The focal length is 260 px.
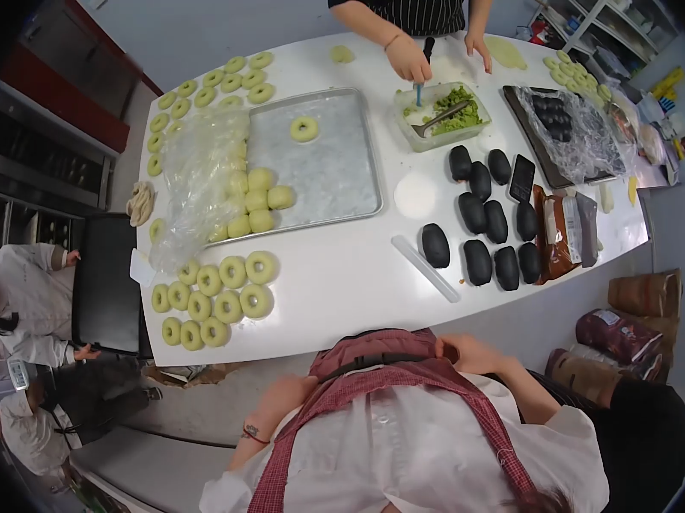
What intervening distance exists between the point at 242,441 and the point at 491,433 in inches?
14.54

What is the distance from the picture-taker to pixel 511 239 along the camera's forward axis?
2.009 feet

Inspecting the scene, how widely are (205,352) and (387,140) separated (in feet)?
2.512

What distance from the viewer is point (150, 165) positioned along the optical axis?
67.0 centimetres

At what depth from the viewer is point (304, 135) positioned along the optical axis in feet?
2.198

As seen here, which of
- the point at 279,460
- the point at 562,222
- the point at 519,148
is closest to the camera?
the point at 279,460

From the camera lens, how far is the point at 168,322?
623 mm

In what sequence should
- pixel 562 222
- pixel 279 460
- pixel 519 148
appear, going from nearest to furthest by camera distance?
pixel 279 460
pixel 562 222
pixel 519 148

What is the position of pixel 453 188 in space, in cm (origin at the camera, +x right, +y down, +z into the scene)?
(29.3, -18.3, 63.8)

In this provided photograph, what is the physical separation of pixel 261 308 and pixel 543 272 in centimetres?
76.9

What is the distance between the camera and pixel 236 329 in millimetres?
638

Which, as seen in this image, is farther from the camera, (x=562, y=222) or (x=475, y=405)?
(x=562, y=222)

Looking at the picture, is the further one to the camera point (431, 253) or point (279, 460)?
point (431, 253)

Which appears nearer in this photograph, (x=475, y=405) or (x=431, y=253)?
(x=475, y=405)

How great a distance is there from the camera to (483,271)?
58.0 cm

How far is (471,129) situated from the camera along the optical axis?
580mm

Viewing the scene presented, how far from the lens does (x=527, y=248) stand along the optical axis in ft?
1.950

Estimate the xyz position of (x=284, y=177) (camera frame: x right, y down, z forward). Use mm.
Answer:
(-157, -212, 674)

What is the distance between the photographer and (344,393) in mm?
283

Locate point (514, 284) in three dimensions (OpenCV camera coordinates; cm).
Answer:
(43.8, 7.0, 56.8)

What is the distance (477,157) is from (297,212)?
52.2cm

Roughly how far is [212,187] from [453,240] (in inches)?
24.73

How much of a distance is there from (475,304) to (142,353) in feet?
3.723
